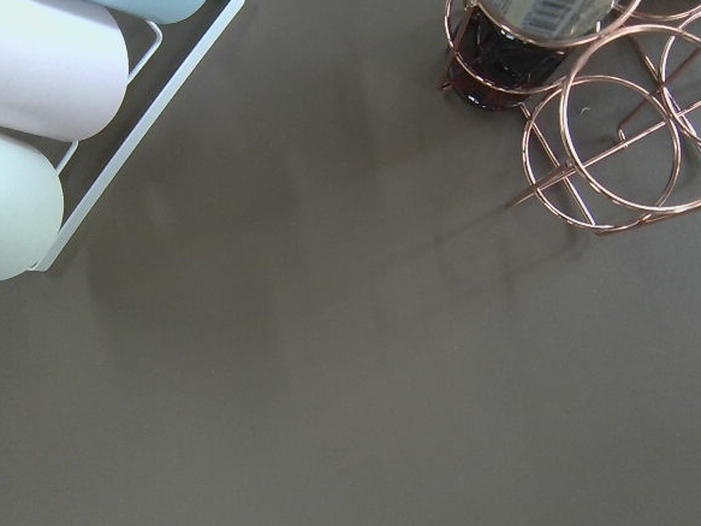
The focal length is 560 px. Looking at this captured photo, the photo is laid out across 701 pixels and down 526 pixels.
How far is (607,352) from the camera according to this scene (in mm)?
360

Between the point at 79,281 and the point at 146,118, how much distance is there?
115 millimetres

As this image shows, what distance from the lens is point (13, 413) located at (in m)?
0.359

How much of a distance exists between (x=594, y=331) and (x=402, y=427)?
13.9 centimetres

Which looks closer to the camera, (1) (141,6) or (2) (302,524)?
(1) (141,6)

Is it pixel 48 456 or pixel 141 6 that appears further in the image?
pixel 48 456

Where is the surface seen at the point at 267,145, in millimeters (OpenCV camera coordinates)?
(-55, -78, 372)

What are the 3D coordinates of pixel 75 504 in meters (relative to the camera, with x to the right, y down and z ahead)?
(-0.176, 0.154, 0.354)

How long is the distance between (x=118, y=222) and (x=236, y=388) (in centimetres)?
13.4

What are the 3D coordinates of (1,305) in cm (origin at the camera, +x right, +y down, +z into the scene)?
(-22.8, 2.8, 36.5)

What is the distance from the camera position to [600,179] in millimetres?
369

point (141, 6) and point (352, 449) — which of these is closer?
point (141, 6)

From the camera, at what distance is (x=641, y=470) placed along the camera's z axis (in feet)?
1.160

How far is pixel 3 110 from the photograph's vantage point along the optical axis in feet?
0.803

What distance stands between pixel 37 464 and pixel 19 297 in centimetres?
10.8

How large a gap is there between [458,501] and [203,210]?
24.9 cm

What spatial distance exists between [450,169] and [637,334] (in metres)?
0.161

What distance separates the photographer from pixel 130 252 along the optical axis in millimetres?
367

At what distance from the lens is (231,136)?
1.222 feet

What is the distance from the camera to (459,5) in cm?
37.4

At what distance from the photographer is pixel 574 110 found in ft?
1.226
